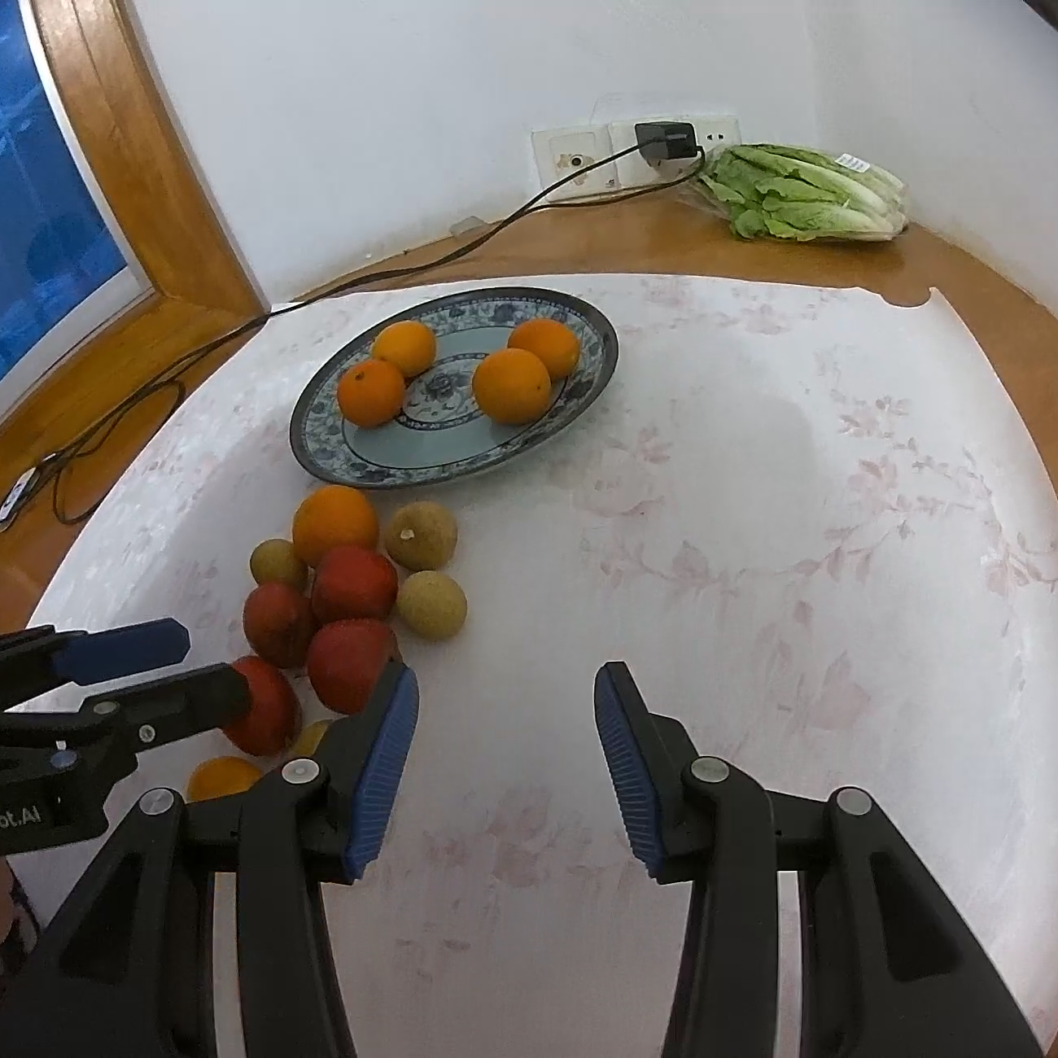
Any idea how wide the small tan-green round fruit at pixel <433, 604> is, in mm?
24mm.
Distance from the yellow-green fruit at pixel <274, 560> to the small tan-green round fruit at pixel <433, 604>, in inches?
2.9in.
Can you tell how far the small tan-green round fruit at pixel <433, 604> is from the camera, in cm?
16.2cm.
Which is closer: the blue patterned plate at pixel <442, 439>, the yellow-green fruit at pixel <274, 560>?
The yellow-green fruit.
